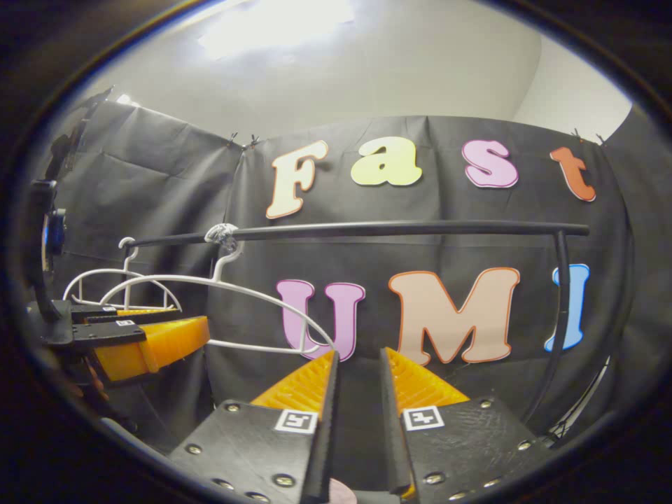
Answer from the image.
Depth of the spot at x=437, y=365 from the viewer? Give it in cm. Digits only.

48.3

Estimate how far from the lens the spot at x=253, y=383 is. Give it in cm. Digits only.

61.5

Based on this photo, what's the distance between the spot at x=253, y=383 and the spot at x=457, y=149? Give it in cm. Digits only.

122.4

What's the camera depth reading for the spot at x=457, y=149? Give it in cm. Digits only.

68.3

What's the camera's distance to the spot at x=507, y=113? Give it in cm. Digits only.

68.2

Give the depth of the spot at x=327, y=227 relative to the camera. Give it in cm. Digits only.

27.0

